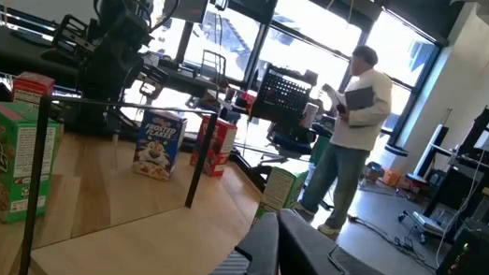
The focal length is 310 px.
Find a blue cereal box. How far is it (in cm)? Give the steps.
Pixel: (163, 125)
Endpoints: (149, 175), (167, 111)
Apparent size = √((167 - 149)² + (175 - 111)²) = 66 px
Real size ≈ 12.6 cm
Distance = focal length × real size / apparent size = 310 × 12.6 / 66 = 59.2 cm
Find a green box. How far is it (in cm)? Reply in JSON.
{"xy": [287, 178], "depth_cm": 46.8}
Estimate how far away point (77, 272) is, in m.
0.254
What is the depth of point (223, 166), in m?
0.719
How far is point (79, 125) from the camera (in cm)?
65.2
